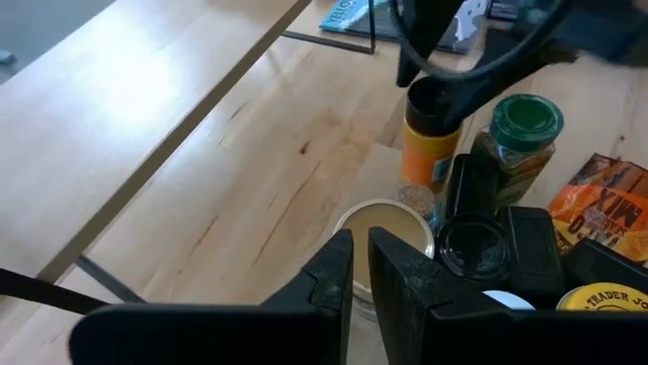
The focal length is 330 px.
(1) How far forward of the tool tip is the green-lidded jar, along the tool axis, in millimetres? Answer in JSON.
Solution: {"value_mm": 122}
(2) left or right of the jaws: the green-lidded jar
Answer in JSON.
Solution: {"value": "right"}
